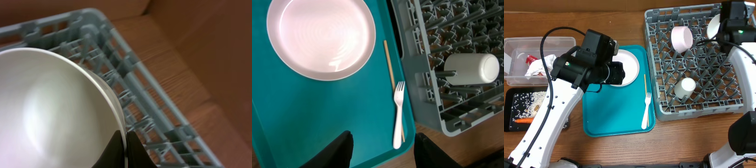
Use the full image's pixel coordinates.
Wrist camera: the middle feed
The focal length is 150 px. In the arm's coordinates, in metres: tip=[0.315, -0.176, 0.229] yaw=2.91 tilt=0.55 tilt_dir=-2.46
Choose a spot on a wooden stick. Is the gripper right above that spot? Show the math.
Wooden stick: pixel (389, 70)
Spot straight below the gripper: (343, 97)
Error right in the picture ≈ 0.100 m
Error up in the picture ≈ 0.058 m
Picture right, in the arm's axes = (cos(yaw), sin(yaw)) = (cos(2.91), sin(2.91)) = (-0.973, 0.230)
Picture up, in the arm's axes = (-sin(yaw), cos(yaw)) = (-0.230, -0.973)
Move = error right × picture right + error up × picture up = 0.100 × (-0.973, 0.230) + 0.058 × (-0.230, -0.973) = (-0.111, -0.033) m
Target = tip + move = (0.315, -0.176) + (-0.111, -0.033) = (0.204, -0.209) m
Distance to move = √((-0.111)² + (-0.033)²) = 0.116 m
Lined up (within 0.02 m)? 0.116 ≥ 0.02, so no
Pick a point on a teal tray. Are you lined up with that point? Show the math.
Teal tray: pixel (304, 116)
Spot straight below the gripper: (343, 97)
Error right in the picture ≈ -0.074 m
Error up in the picture ≈ -0.036 m
Picture right, in the arm's axes = (cos(yaw), sin(yaw)) = (cos(2.91), sin(2.91)) = (-0.973, 0.230)
Picture up, in the arm's axes = (-sin(yaw), cos(yaw)) = (-0.230, -0.973)
Move = error right × picture right + error up × picture up = -0.074 × (-0.973, 0.230) + (-0.036) × (-0.230, -0.973) = (0.080, 0.018) m
Target = tip + move = (0.315, -0.176) + (0.080, 0.018) = (0.395, -0.158) m
Distance to move = √(0.080² + 0.018²) = 0.082 m
Lined up (within 0.02 m)? 0.082 ≥ 0.02, so no
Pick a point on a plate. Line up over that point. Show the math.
Plate: pixel (321, 38)
Spot straight below the gripper: (343, 97)
Error right in the picture ≈ -0.043 m
Error up in the picture ≈ 0.115 m
Picture right, in the arm's axes = (cos(yaw), sin(yaw)) = (cos(2.91), sin(2.91)) = (-0.973, 0.230)
Picture up, in the arm's axes = (-sin(yaw), cos(yaw)) = (-0.230, -0.973)
Move = error right × picture right + error up × picture up = -0.043 × (-0.973, 0.230) + 0.115 × (-0.230, -0.973) = (0.015, -0.122) m
Target = tip + move = (0.315, -0.176) + (0.015, -0.122) = (0.330, -0.298) m
Distance to move = √(0.015² + (-0.122)²) = 0.123 m
Lined up to begin with (within 0.02 m)? 0.123 ≥ 0.02, so no
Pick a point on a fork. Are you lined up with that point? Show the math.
Fork: pixel (398, 107)
Spot straight below the gripper: (343, 97)
Error right in the picture ≈ 0.119 m
Error up in the picture ≈ -0.026 m
Picture right, in the arm's axes = (cos(yaw), sin(yaw)) = (cos(2.91), sin(2.91)) = (-0.973, 0.230)
Picture up, in the arm's axes = (-sin(yaw), cos(yaw)) = (-0.230, -0.973)
Move = error right × picture right + error up × picture up = 0.119 × (-0.973, 0.230) + (-0.026) × (-0.230, -0.973) = (-0.110, 0.053) m
Target = tip + move = (0.315, -0.176) + (-0.110, 0.053) = (0.205, -0.123) m
Distance to move = √((-0.110)² + 0.053²) = 0.122 m
Lined up (within 0.02 m)? 0.122 ≥ 0.02, so no
